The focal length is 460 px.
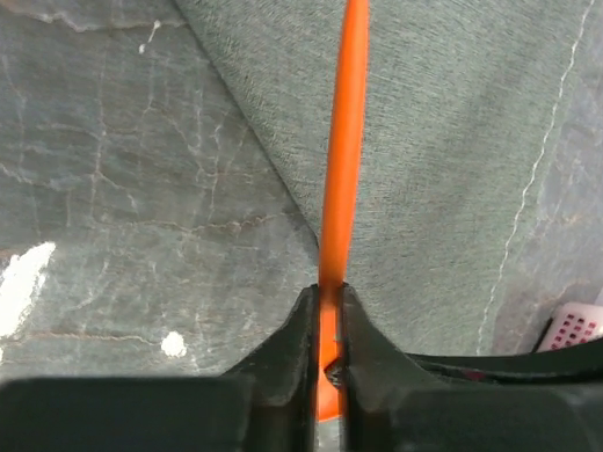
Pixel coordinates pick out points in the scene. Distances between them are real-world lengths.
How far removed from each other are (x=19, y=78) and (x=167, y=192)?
2.35 inches

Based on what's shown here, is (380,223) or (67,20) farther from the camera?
(380,223)

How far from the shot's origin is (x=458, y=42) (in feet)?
0.845

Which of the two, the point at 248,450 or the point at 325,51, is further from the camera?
the point at 325,51

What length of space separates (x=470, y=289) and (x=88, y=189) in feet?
1.019

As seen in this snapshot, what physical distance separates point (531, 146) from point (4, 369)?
367 mm

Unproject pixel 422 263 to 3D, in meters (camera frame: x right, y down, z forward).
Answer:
(0.085, 0.027, 0.314)

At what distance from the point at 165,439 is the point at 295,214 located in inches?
7.60

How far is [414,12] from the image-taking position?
228 millimetres

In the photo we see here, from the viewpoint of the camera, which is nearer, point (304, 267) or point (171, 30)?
point (171, 30)

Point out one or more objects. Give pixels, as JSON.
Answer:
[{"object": "orange utensil", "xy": [343, 137]}]

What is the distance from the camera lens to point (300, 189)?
222mm

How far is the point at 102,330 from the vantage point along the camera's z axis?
0.184 m

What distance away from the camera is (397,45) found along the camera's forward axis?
22.9 centimetres

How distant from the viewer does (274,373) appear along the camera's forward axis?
0.264ft

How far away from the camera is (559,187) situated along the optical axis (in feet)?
1.383

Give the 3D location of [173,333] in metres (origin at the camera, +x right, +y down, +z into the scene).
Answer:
(-0.057, 0.048, 0.204)

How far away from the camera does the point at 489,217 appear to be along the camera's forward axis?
35.3 centimetres
